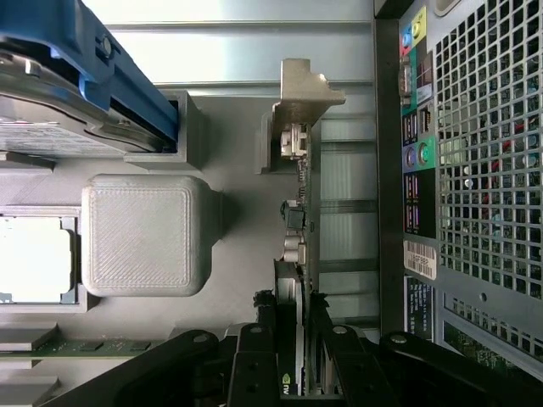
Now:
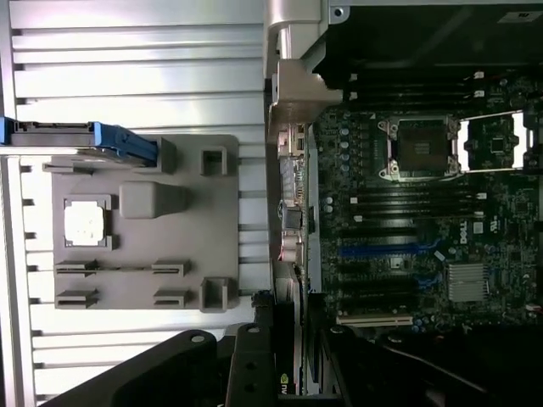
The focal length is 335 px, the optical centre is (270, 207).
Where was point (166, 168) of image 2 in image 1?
[193, 156]
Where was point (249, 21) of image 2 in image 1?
out of view
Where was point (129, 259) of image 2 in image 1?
[120, 323]
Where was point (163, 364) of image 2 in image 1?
on the gripper
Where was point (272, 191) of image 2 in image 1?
[388, 202]
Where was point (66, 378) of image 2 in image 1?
out of view
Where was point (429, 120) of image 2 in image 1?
out of view
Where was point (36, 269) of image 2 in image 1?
out of view
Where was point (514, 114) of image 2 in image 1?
out of view
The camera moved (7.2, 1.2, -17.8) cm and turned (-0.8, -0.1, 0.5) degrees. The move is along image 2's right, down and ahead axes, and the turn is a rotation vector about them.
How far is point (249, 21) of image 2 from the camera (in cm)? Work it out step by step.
Match in image 1: out of view, so can't triangulate
Depth by eye ≈ 39.2 cm
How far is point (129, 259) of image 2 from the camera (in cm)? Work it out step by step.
Match in image 1: (120, 323)
Lens distortion: small
Without the rotation = (120, 323) rotated by (0.8, 0.1, -0.5) degrees = (122, 319)
Parallax in y = 319 - 259 = 60 px
Pixels from centre = 319 - 207 = 112 px
Depth = (focal length × move down - pixels from centre × move ahead) / parallax = (335 × 1.2 - 112 × (-17.8)) / 60 = (402 - (-1993.6)) / 60 = 2395.6 / 60 = 39.9 cm
